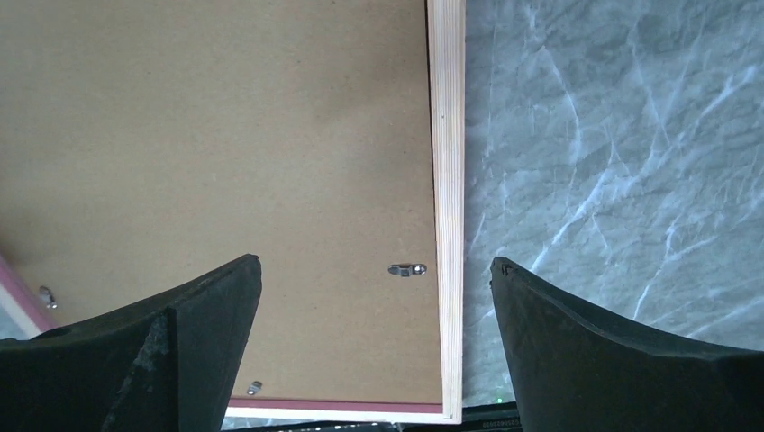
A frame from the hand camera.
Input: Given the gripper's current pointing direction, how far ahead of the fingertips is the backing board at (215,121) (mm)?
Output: 96 mm
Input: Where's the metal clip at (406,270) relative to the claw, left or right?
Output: right
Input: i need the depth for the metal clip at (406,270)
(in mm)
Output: 253 mm
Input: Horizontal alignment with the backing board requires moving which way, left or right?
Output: left
